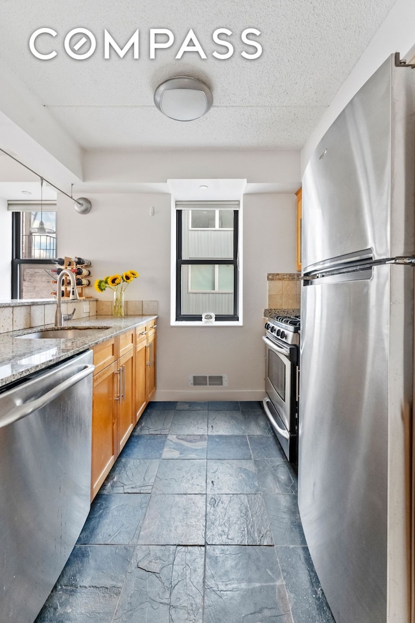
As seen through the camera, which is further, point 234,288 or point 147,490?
point 234,288

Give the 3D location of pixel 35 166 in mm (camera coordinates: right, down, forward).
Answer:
(-1435, -1208, 2643)

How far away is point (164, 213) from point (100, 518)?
8.96 feet

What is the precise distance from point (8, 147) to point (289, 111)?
6.86ft

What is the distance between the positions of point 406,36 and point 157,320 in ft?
9.11

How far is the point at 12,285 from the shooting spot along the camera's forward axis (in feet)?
12.3

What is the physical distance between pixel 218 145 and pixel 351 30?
140 cm

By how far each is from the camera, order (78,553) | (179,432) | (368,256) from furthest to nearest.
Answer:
(179,432) → (78,553) → (368,256)

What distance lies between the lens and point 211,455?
2188 mm

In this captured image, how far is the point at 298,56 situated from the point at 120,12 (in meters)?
0.97

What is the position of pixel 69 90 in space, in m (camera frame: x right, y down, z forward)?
(-0.92, -1.46, 2.10)

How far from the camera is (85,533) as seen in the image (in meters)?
1.47

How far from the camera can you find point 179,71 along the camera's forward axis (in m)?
1.92

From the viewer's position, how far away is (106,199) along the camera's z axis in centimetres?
332

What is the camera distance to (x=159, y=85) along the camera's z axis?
6.61 ft

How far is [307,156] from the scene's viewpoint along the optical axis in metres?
2.79

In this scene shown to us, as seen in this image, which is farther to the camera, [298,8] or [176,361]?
[176,361]

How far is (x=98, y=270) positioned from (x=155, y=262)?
60cm

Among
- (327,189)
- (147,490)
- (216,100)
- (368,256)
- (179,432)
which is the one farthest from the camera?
(179,432)

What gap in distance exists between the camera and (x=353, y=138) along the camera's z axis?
0.90 meters

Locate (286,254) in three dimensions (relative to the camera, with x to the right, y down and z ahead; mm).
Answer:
(824, -594, 3316)

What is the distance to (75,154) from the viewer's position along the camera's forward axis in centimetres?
282
